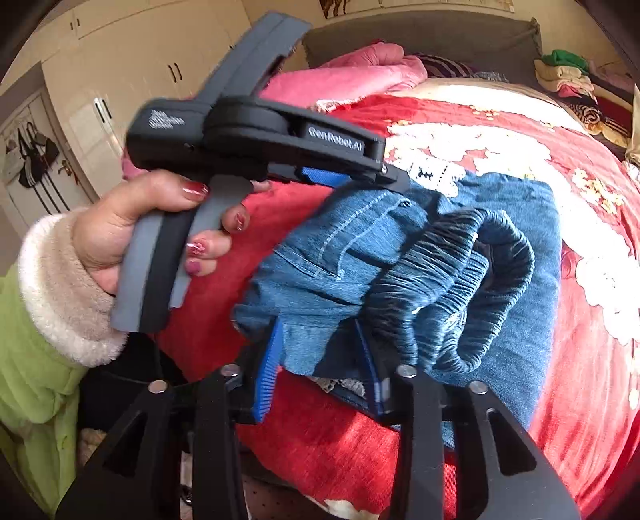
The distance from the camera to the spot at (213, 315) exceeds that to the gathered elastic waistband at (459, 280) by 0.091 meters.
The distance from the camera to the spot at (464, 170) exceeds that to the spot at (306, 277) by 0.050 meters.
The camera is separated from the spot at (405, 278) by 0.115 meters.
The spot at (141, 180) sits 0.094 meters from the camera.
The distance between the camera and the spot at (184, 311) comes out to 0.219 meters.
